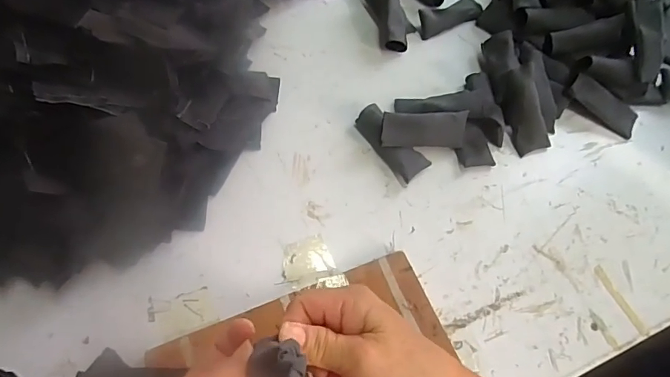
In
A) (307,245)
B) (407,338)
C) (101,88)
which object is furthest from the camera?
(307,245)

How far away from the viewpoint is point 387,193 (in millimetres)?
528

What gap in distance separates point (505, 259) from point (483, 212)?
6.0cm

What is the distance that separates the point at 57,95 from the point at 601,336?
578 millimetres

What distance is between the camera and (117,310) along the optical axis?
440 mm

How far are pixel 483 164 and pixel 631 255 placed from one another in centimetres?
18.9

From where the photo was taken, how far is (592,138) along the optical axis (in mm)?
588

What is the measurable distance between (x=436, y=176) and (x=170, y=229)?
0.308m

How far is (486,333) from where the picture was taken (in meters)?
0.463

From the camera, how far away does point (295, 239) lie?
49.1 cm

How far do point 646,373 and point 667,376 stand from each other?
42mm

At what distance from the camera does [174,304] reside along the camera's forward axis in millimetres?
449

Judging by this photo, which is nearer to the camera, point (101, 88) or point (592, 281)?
point (101, 88)

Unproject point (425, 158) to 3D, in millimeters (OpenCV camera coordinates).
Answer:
(109, -36, 545)

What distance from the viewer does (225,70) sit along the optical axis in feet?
1.677

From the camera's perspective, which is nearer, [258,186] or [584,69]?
[258,186]

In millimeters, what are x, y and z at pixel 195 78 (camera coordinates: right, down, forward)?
(-149, -117, 477)

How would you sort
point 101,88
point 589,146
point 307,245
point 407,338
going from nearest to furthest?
point 407,338, point 101,88, point 307,245, point 589,146

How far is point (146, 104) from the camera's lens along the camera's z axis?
43.4 cm

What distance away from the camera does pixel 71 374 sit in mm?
412

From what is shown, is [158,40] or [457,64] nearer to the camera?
[158,40]

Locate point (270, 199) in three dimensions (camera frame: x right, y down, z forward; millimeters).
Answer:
(-73, 13, 510)

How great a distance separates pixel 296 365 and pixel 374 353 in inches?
2.14
